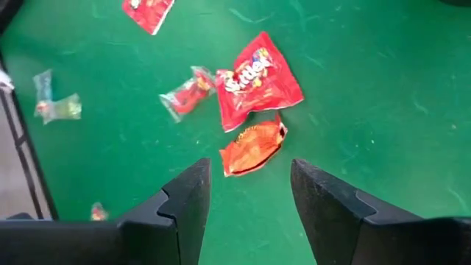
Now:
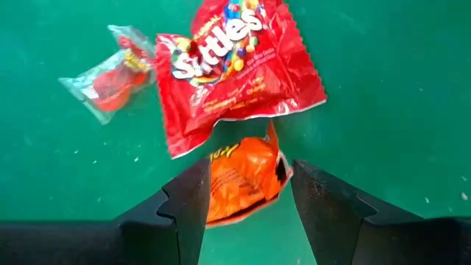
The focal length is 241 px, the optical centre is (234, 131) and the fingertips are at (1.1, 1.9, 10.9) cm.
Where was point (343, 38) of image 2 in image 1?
[310, 69]
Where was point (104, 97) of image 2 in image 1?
[183, 104]
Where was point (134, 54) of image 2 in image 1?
[202, 80]
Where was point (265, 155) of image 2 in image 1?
[274, 126]
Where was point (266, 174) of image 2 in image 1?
[275, 135]
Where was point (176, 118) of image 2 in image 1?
[227, 111]
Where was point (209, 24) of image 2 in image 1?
[243, 64]
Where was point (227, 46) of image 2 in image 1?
[253, 74]
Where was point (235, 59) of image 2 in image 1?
[257, 80]
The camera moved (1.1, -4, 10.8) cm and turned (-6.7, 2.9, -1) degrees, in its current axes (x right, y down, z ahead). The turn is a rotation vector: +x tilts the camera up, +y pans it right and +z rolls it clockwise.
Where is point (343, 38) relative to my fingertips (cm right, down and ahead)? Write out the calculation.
In image 1: (310, 69)
Lens distortion: small
Without the rotation = (310, 69) rotated by (6.7, -2.9, 1) degrees = (301, 40)
Disparity in x = 301 − 343 = -42 px
Pixels from centre = 301 − 234 = 67 px
Depth = (focal length × move right − pixels from centre × move ahead) / disparity = (241 × 1.1 − 67 × 10.8) / (-42) = (265.1 − 723.6) / (-42) = -458.5 / (-42) = 10.9 cm
Right of the camera = (x − centre x) × depth / focal length = (343 − 234) × 10.9 / 241 = 4.9 cm
Down from the camera = (y − centre y) × depth / focal length = (38 − 131) × 10.9 / 241 = -4.2 cm
From the fingertips = (right, down, depth) − fingertips = (4.9, -4.2, 10.9) − (1.1, 1.9, 10.9) = (3.8, -6.1, 0.0) cm
Between the fingers? no
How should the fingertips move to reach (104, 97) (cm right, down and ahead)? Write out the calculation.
In image 1: (183, 104)
Lens distortion: small
Without the rotation = (183, 104) rotated by (6.7, -2.9, 1) degrees = (170, 73)
Disparity in x = 170 − 104 = 66 px
Pixels from centre = 170 − 234 = -64 px
Depth = (focal length × move right − pixels from centre × move ahead) / disparity = (241 × 1.1 − (-64) × 10.8) / 66 = (265.1 − (-691.2)) / 66 = 956.3 / 66 = 14.5 cm
Right of the camera = (x − centre x) × depth / focal length = (104 − 234) × 14.5 / 241 = -7.8 cm
Down from the camera = (y − centre y) × depth / focal length = (97 − 131) × 14.5 / 241 = -2.0 cm
From the fingertips = (right, down, depth) − fingertips = (-7.8, -2.0, 14.5) − (1.1, 1.9, 10.9) = (-8.9, -3.9, 3.6) cm
Between the fingers? no
